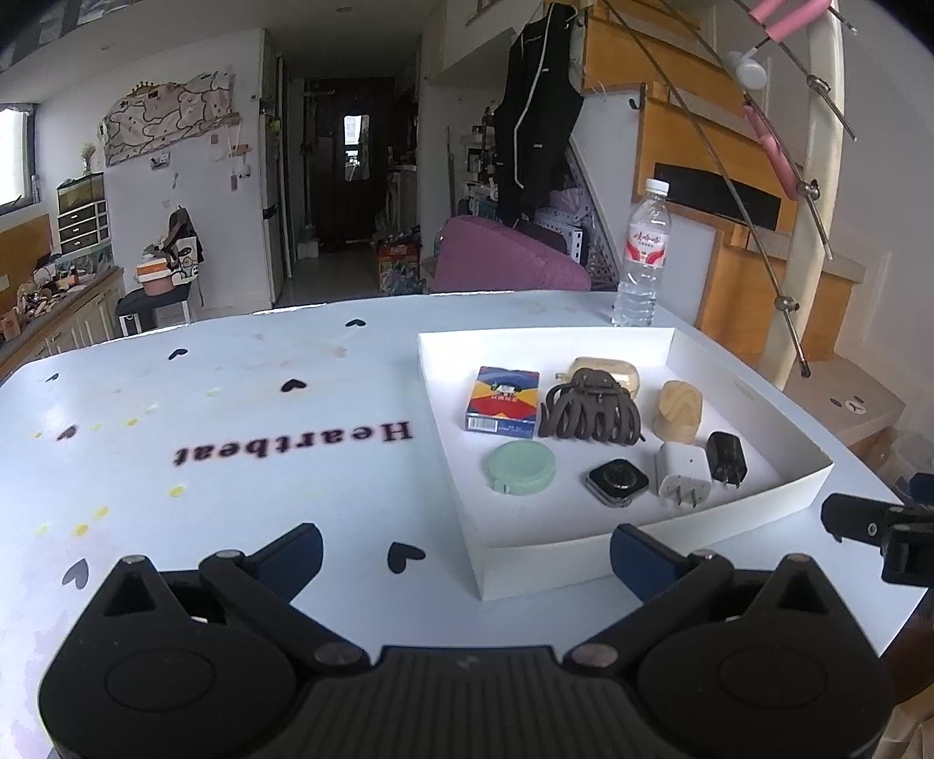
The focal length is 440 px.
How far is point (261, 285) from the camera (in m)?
2.522
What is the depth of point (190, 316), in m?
1.886
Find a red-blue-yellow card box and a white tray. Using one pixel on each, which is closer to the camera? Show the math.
Red-blue-yellow card box: pixel (504, 401), depth ≈ 37.7 cm
White tray: pixel (523, 562), depth ≈ 21.9 cm
Compare the depths: 21.9 < 37.7
Closer: white tray
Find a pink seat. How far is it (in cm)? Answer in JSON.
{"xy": [484, 254], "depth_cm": 111.3}
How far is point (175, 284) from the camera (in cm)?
171.8
